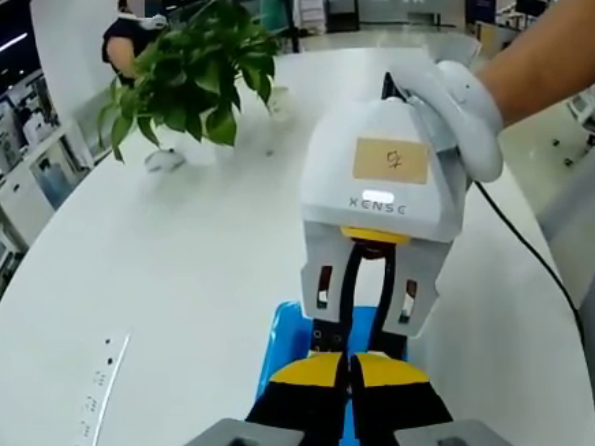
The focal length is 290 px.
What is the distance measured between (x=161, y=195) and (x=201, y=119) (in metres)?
0.20

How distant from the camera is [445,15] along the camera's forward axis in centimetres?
424.6

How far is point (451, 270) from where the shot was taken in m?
0.31

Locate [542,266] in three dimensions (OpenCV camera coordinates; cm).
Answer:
(31.8, 6.0, 27.4)

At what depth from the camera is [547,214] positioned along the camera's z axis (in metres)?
0.31

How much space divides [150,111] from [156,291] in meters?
0.31

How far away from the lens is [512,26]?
10.072 feet

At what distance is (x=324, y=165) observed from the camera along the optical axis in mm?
101

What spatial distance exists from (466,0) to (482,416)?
21.240 ft

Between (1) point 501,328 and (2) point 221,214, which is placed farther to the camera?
(2) point 221,214

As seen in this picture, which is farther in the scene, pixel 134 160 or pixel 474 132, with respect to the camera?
pixel 134 160

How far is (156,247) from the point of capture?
44.9 cm

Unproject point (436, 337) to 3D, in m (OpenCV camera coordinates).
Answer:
(0.141, 0.122, 0.258)

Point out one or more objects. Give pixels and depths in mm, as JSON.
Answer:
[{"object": "potted plant", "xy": [193, 64], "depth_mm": 399}]

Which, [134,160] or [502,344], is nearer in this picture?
[502,344]

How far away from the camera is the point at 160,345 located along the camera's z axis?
1.027ft

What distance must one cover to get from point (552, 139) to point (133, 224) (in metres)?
2.85

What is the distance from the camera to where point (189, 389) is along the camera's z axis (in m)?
0.27
